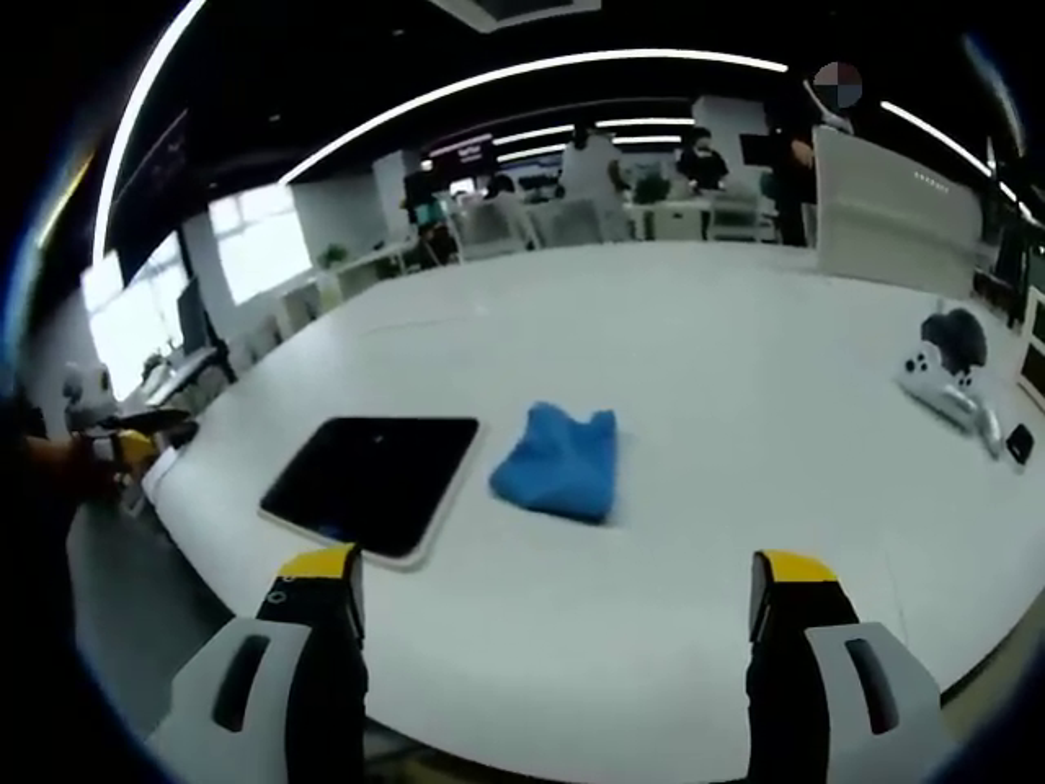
A gripper closing on the cleaning cloth at x=557, y=461 needs an opening of about 8 cm.
The distance between the camera and the white tabletop at x=735, y=409 comes out to 28 cm.
